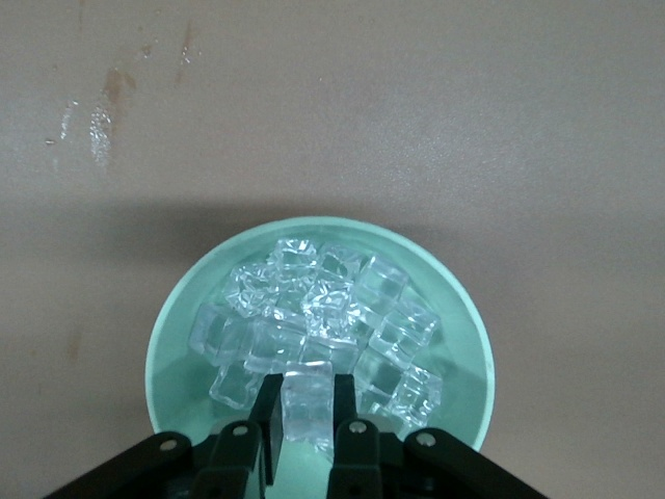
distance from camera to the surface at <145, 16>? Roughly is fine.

roughly 19 cm

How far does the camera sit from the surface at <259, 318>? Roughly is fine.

roughly 18 cm

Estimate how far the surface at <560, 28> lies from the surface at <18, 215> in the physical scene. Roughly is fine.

roughly 28 cm

